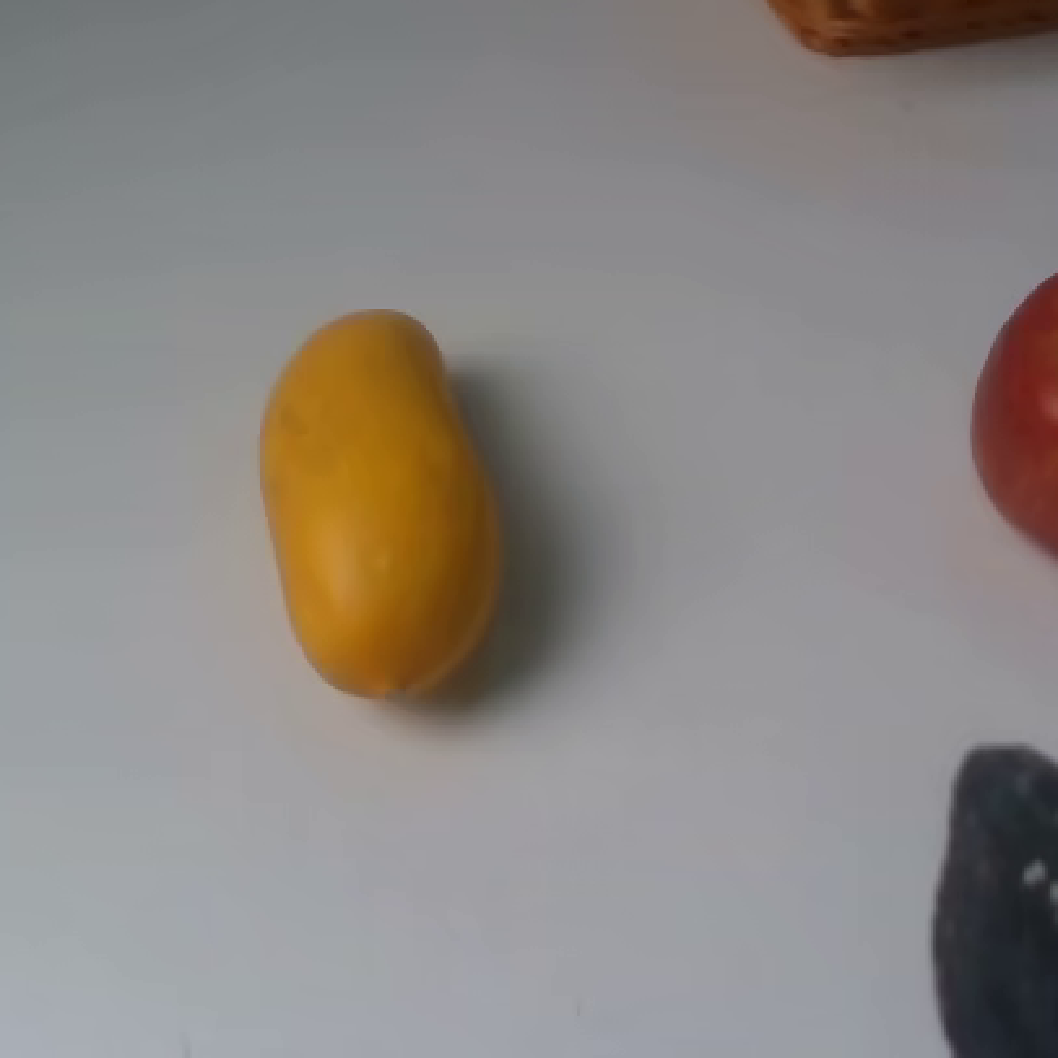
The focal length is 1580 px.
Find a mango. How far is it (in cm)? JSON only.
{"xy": [378, 505], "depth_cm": 39.5}
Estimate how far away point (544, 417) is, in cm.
48.1
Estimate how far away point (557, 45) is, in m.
0.59
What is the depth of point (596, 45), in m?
0.59
